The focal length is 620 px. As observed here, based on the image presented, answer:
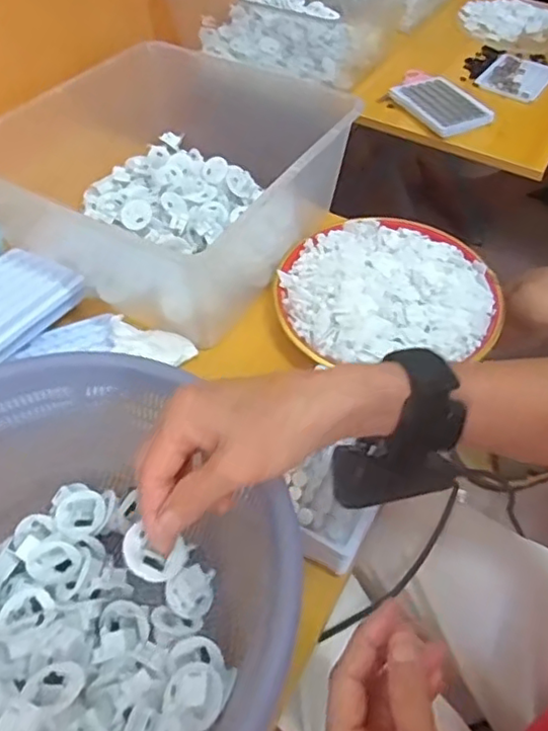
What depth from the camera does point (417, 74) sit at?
2.871 feet

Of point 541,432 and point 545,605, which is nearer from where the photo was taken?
point 541,432

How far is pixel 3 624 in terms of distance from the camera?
0.426 meters

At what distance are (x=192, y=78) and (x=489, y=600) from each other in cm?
63.4

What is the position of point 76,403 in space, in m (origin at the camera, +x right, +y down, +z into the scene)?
(-0.138, 0.023, 0.464)

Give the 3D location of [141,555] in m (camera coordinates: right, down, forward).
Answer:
(-0.066, 0.093, 0.344)

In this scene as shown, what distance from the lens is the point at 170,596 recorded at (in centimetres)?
43.9

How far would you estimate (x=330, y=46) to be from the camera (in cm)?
88.9

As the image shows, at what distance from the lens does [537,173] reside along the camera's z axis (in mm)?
753

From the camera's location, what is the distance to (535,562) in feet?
1.625

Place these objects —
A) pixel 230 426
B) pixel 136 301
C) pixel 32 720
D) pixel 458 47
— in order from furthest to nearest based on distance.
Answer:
pixel 458 47
pixel 136 301
pixel 32 720
pixel 230 426

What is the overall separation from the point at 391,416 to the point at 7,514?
0.979 ft

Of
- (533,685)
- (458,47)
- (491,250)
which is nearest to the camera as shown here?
(533,685)

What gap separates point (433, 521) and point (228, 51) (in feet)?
2.486

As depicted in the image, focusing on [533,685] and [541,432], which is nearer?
[541,432]

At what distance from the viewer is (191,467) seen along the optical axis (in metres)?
0.335

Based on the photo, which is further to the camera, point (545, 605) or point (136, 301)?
point (136, 301)

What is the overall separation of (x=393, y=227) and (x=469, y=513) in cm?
29.6

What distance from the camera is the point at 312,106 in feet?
2.522

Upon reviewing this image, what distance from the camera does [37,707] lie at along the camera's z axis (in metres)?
0.370

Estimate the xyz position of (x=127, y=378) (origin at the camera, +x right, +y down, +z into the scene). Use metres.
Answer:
(-0.100, 0.006, 0.446)

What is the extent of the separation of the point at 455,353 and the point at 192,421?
0.301 metres

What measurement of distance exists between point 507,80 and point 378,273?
0.516 metres
